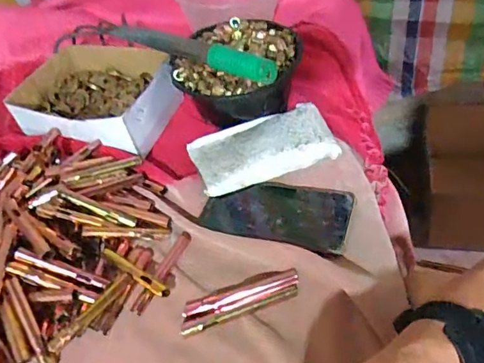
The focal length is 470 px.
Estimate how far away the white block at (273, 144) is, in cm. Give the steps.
Opposite edges: (197, 171), (328, 126)
Actual span across the view ≈ 15.9 cm
Span in pixels = √((328 - 197)² + (171 - 126)²) = 139 px
Depth = focal length × actual span / span in pixels = 470 × 15.9 / 139 = 53.8 cm
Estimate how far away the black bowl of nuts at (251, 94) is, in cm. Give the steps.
Opposite edges: (170, 60), (301, 60)
Actual span across the view ≈ 16.8 cm
Span in pixels = 301 - 170 = 131 px
Depth = focal length × actual span / span in pixels = 470 × 16.8 / 131 = 60.3 cm
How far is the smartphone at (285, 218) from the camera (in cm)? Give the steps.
Opposite edges: (207, 199), (348, 227)
Actual span across the view ≈ 15.1 cm
Span in pixels = √((348 - 207)² + (227 - 199)²) = 144 px
Depth = focal length × actual span / span in pixels = 470 × 15.1 / 144 = 49.3 cm
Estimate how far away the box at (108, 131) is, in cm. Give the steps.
Opposite edges: (16, 87), (173, 116)
Actual span across the view ≈ 20.3 cm
Span in pixels = √((173 - 16)² + (116 - 87)²) = 160 px
Depth = focal length × actual span / span in pixels = 470 × 20.3 / 160 = 59.6 cm
